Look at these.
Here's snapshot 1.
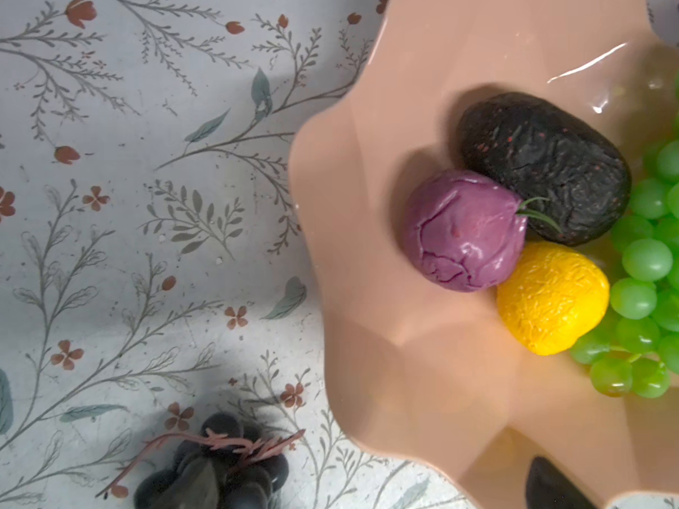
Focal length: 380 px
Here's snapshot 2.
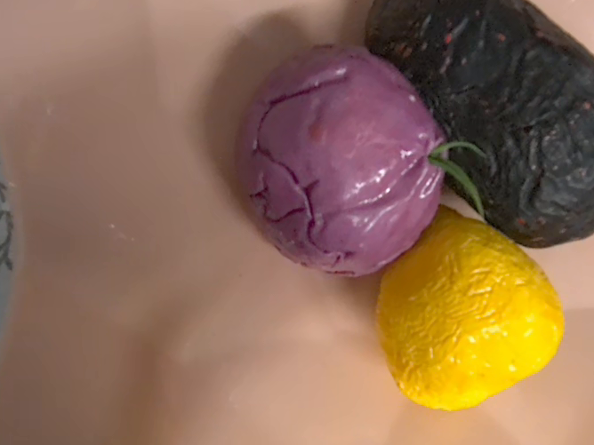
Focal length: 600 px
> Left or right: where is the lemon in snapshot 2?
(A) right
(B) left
A
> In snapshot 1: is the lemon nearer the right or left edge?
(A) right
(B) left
A
